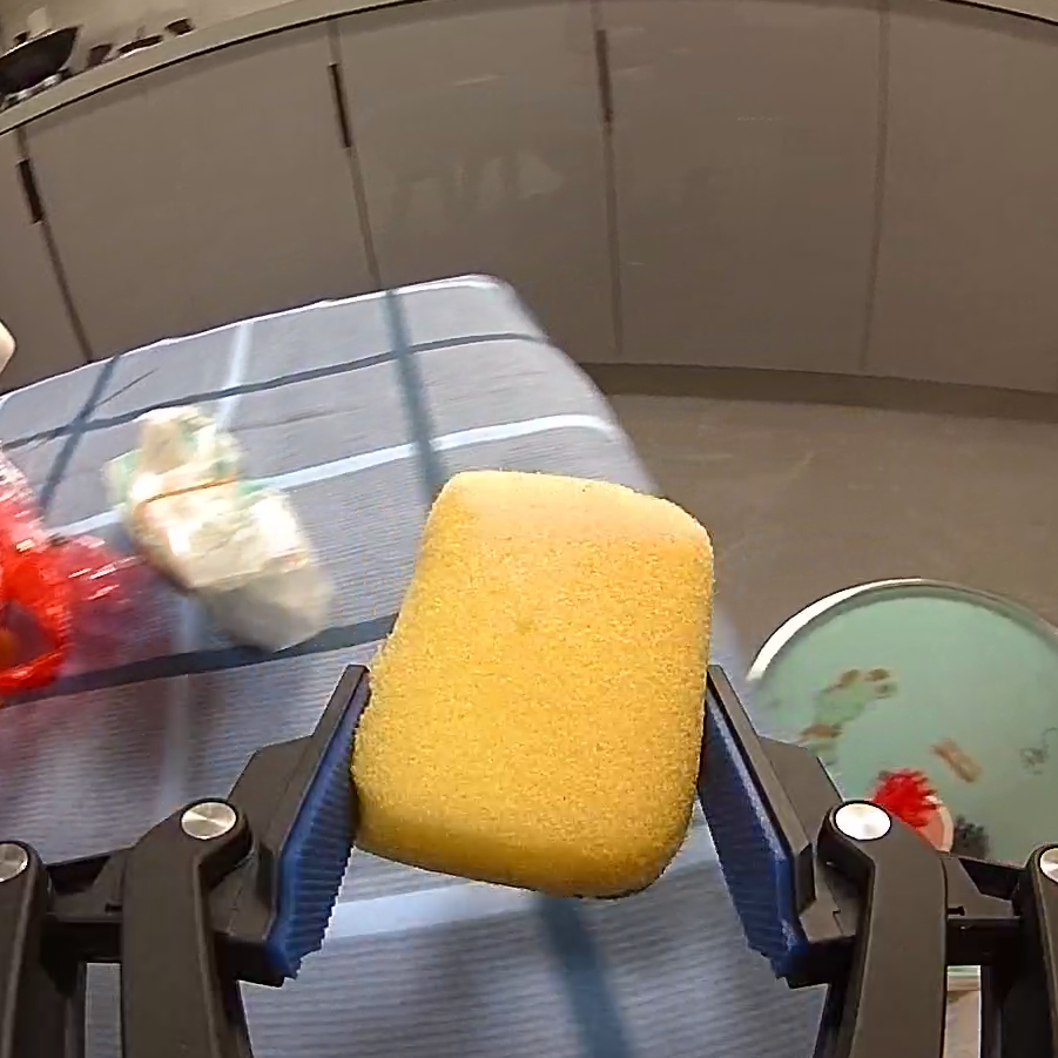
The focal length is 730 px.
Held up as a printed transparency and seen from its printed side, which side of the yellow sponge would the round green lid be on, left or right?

Right

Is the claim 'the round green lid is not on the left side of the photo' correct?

Yes

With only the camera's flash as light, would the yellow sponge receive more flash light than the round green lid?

Yes

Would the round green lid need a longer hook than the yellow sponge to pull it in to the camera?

Yes

